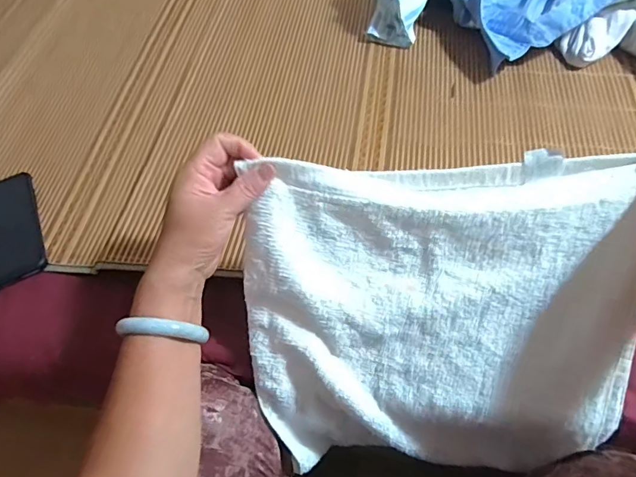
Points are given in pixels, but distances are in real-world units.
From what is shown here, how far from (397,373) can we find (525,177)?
0.207 metres

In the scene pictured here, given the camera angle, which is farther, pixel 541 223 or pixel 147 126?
pixel 147 126

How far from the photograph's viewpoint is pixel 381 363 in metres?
0.426

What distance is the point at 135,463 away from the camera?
0.344 metres

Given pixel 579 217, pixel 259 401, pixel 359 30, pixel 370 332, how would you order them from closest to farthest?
pixel 579 217 → pixel 370 332 → pixel 259 401 → pixel 359 30

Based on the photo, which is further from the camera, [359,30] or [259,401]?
[359,30]

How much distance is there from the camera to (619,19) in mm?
638

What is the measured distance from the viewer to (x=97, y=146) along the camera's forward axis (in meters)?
0.625

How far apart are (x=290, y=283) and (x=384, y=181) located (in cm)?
11.9

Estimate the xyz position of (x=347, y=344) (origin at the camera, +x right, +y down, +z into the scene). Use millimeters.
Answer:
(27, 96, 415)

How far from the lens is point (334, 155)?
589 mm

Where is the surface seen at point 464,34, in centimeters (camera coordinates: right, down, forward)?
(22.2, -30.8, 69.9)

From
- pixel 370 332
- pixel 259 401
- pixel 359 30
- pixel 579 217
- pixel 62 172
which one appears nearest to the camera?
pixel 579 217

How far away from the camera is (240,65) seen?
71.1 cm

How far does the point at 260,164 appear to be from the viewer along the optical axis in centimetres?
38.3

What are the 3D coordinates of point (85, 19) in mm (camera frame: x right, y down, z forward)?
(-402, -379, 804)

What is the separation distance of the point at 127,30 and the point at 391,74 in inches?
17.52

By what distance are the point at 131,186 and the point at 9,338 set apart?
8.80 inches

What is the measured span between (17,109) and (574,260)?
75.2 centimetres

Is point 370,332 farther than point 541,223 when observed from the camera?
Yes

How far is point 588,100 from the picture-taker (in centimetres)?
62.1

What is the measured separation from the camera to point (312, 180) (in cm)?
38.4

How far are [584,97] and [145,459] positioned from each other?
26.36 inches
